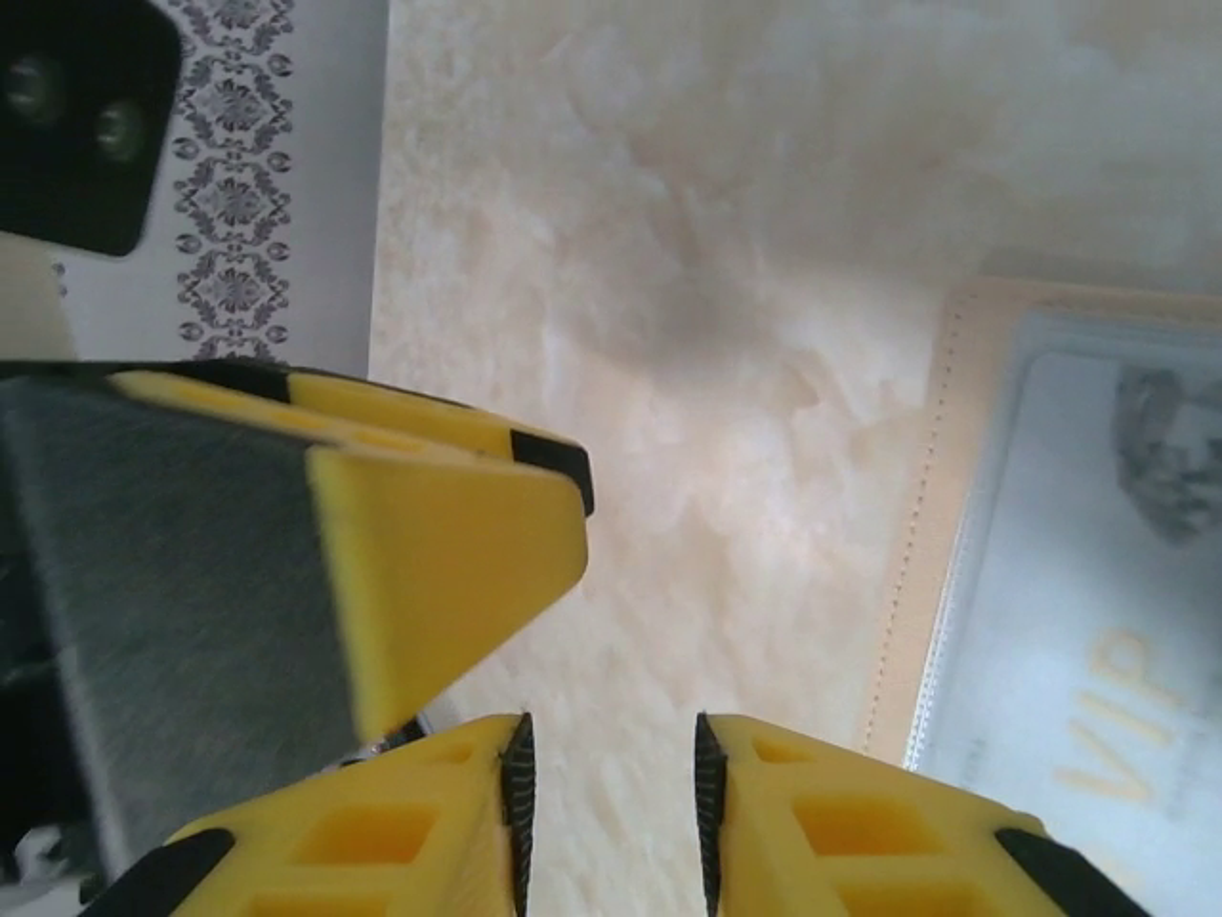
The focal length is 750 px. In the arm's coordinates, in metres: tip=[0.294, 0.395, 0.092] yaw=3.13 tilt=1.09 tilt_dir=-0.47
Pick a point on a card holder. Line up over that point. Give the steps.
Card holder: pixel (917, 554)
Where the gripper would land: (994, 653)
Offset right in the image ≈ -0.016 m
Offset up in the image ≈ 0.015 m
Image right, in the arm's axes = (cos(yaw), sin(yaw)) = (cos(3.13), sin(3.13)) = (-1.000, 0.012)
Image up, in the arm's axes = (-sin(yaw), cos(yaw)) = (-0.012, -1.000)
Move = offset right × image right + offset up × image up = -0.016 × (-1.000, 0.012) + 0.015 × (-0.012, -1.000) = (0.016, -0.015) m
New position = tip + move = (0.294, 0.395) + (0.016, -0.015) = (0.310, 0.380) m
Distance to move = √(0.016² + (-0.015)²) = 0.022 m
Lined up to begin with (within 0.02 m)? 0.022 ≥ 0.02, so no
